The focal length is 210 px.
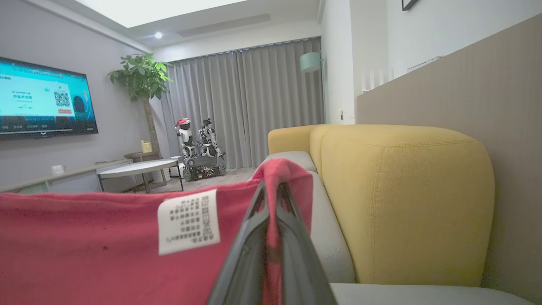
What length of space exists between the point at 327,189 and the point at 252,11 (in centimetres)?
309.8

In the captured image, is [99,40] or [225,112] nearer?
[99,40]

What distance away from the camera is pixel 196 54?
11.921 feet

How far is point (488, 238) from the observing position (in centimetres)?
48.0

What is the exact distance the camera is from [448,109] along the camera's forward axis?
2.043ft

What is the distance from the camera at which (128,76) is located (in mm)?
2933

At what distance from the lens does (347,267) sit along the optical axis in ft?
2.031

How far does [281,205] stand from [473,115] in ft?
2.311

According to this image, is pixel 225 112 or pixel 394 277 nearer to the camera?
pixel 394 277

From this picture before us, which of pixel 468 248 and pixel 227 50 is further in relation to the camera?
pixel 227 50

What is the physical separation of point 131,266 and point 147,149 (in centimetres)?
337.3

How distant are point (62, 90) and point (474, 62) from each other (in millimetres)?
3275

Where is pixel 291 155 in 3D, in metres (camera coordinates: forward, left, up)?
(2.453, -0.231, 0.169)

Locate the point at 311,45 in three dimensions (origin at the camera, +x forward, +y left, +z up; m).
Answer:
(3.433, -0.655, 2.063)

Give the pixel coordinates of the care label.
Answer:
[188, 221]

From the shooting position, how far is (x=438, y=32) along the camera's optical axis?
3.233 ft

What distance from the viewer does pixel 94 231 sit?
0.110 m

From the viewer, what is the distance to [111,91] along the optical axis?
9.234 feet
